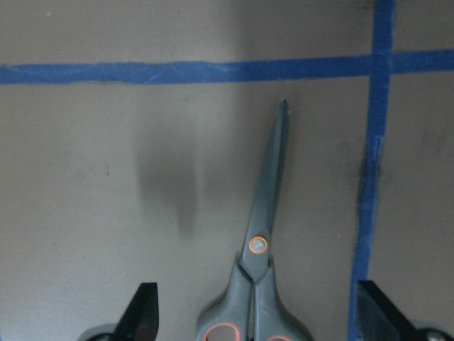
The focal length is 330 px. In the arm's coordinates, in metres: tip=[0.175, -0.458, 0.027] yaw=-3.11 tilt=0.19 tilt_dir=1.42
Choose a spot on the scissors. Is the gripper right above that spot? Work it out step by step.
Scissors: pixel (252, 273)
Where the gripper would land: (252, 253)
Error right in the image ≈ 0.001 m
Error up in the image ≈ -0.015 m
Image right, in the arm's axes = (cos(yaw), sin(yaw)) = (cos(-3.11), sin(-3.11)) = (-1.000, -0.032)
Image up, in the arm's axes = (-sin(yaw), cos(yaw)) = (0.032, -1.000)
Move = error right · image right + error up · image up = 0.001 · (-1.000, -0.032) + (-0.015) · (0.032, -1.000) = (-0.001, 0.015) m
New position = tip + move = (0.175, -0.458) + (-0.001, 0.015) = (0.174, -0.443) m
Length of the move = √((-0.001)² + 0.015²) = 0.015 m
Lined up (within 0.02 m)? 0.015 < 0.02, so yes
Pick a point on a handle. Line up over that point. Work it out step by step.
Handle: pixel (230, 312)
Where the gripper would land: (252, 253)
Error right in the image ≈ -0.012 m
Error up in the image ≈ -0.042 m
Image right, in the arm's axes = (cos(yaw), sin(yaw)) = (cos(-3.11), sin(-3.11)) = (-1.000, -0.032)
Image up, in the arm's axes = (-sin(yaw), cos(yaw)) = (0.032, -1.000)
Move = error right · image right + error up · image up = -0.012 · (-1.000, -0.032) + (-0.042) · (0.032, -1.000) = (0.011, 0.042) m
New position = tip + move = (0.175, -0.458) + (0.011, 0.042) = (0.186, -0.416) m
Length of the move = √(0.011² + 0.042²) = 0.043 m
Lined up before moving (within 0.02 m)? 0.043 ≥ 0.02, so no
